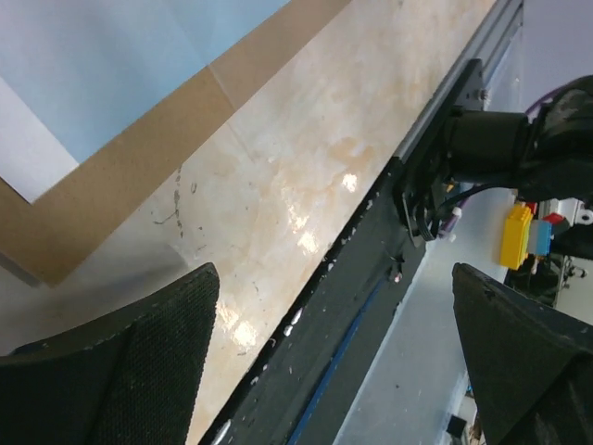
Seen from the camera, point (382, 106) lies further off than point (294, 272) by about four centimetres.
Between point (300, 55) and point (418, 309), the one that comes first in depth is point (300, 55).
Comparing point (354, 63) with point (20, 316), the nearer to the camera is point (20, 316).
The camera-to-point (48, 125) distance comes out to eleven centimetres.
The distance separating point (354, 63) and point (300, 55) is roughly five centimetres.
